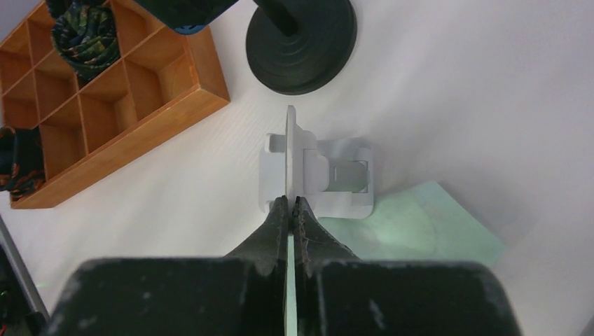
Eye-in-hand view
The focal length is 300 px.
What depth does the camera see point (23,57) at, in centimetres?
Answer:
Approximately 47.8 centimetres.
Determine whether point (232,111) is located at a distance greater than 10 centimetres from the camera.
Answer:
Yes.
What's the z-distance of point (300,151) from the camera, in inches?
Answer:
Depth: 6.1 inches.
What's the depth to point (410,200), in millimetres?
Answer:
The depth is 223 millimetres.
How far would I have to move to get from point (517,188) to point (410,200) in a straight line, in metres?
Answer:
Somewhere around 0.073 metres.
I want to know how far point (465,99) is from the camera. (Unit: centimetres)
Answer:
23.0 centimetres from the camera.
